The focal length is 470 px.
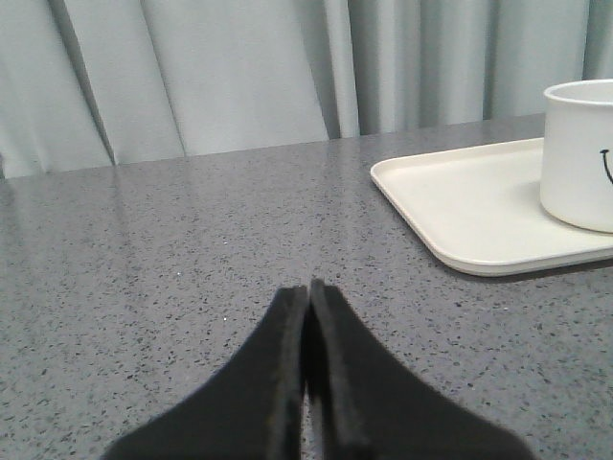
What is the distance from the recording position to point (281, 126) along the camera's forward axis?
59.1 cm

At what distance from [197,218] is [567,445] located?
1.025ft

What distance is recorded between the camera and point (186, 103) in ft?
1.850

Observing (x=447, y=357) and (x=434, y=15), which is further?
(x=434, y=15)

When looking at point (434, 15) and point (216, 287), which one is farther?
point (434, 15)

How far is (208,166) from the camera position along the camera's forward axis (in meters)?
0.545

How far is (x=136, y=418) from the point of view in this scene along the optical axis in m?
0.207

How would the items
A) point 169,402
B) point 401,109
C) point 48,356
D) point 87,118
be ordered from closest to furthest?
point 169,402 → point 48,356 → point 87,118 → point 401,109

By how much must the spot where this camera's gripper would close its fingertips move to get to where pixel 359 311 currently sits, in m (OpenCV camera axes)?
(0.029, 0.023, 0.146)

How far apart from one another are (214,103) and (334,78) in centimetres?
15.1

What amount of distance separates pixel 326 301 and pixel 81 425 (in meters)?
0.163

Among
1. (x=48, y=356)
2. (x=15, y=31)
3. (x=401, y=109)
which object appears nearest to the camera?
(x=48, y=356)

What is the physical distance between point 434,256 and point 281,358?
249 mm

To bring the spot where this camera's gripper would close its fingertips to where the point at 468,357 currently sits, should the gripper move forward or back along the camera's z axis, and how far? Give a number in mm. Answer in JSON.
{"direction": "forward", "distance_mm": 107}

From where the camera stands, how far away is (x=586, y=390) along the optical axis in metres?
0.199

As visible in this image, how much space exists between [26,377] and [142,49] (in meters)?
0.391

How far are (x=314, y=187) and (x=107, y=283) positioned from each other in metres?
0.207

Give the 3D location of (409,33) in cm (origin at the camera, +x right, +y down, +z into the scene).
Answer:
(12.5, -21.8, 58.4)

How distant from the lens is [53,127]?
551 millimetres

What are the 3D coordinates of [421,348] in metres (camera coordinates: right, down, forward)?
(0.056, 0.067, 0.231)

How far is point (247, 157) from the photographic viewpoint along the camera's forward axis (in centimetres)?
56.4

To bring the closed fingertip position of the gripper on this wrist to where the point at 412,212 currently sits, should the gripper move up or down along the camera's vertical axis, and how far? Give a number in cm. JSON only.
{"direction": "up", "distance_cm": 3.2}

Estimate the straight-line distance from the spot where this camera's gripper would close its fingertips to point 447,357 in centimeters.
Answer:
13.2

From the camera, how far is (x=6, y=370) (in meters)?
0.246

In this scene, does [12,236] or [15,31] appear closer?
[12,236]

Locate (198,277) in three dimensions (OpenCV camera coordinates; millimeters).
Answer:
(-72, 44, 314)

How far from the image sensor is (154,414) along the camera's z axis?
208 mm
